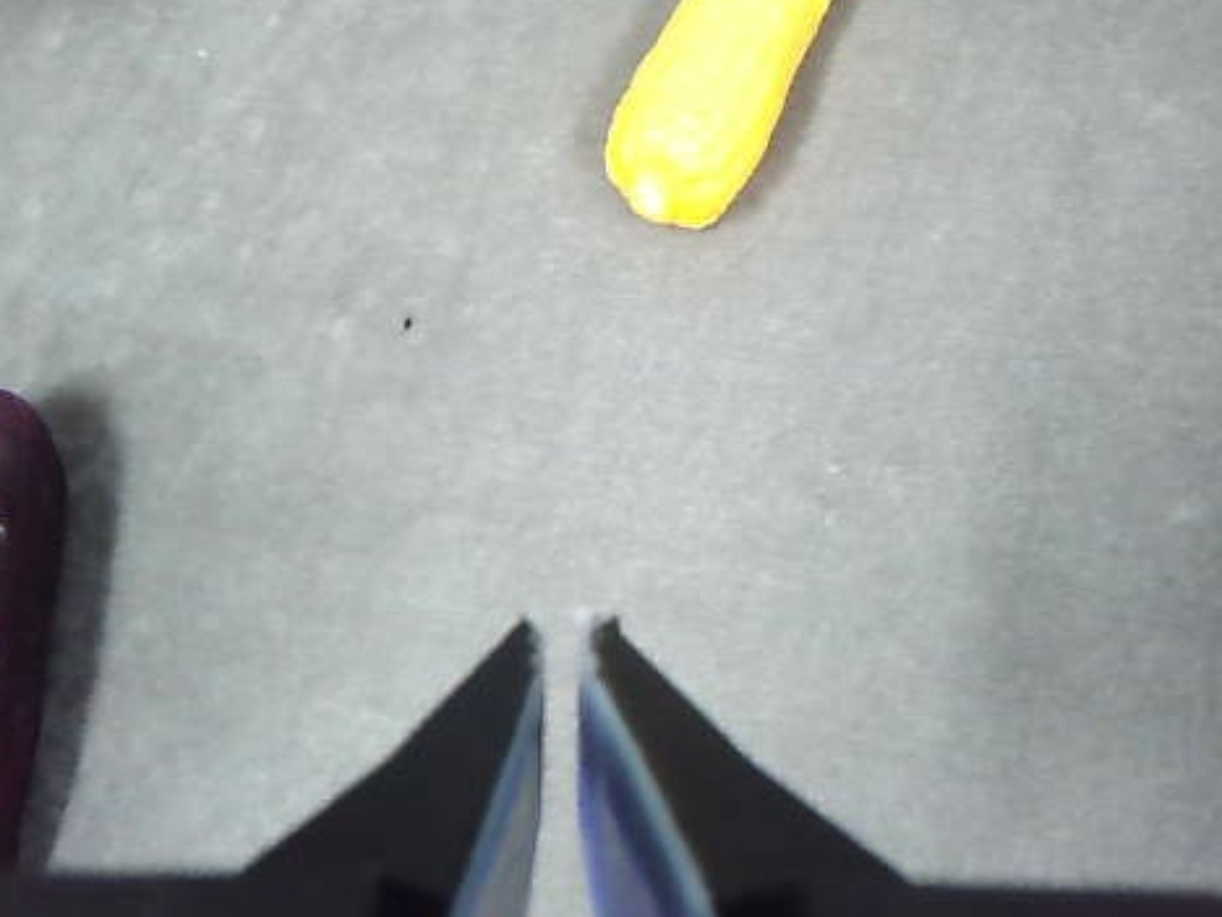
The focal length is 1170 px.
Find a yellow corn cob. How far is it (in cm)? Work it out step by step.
Pixel: (695, 116)
Edge pixels: (673, 13), (792, 77)
Size in pixels = sqrt((792 - 673)^2 + (77 - 13)^2) = 135 px
True size ≈ 4.0 cm
Depth = focal length * true size / size in pixels = 1170 * 4.0 / 135 = 34.7 cm
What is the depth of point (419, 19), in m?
0.419
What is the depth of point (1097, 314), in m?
0.326
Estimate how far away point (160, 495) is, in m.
0.361
